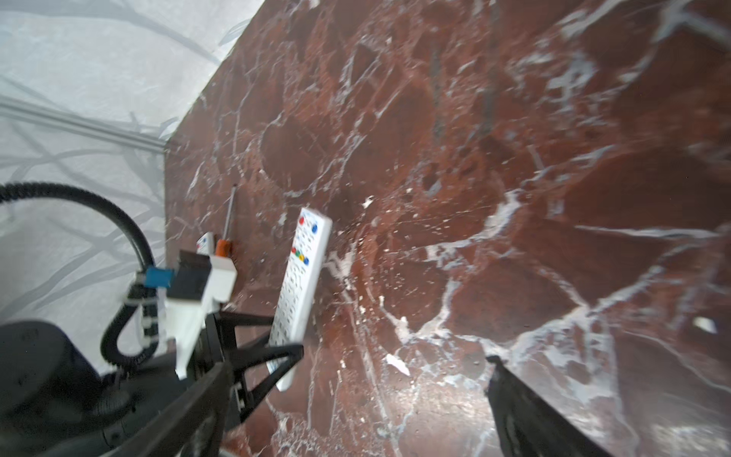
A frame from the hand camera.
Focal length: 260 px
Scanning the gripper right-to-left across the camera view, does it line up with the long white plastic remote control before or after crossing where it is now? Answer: after
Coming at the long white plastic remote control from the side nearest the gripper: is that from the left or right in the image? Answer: right
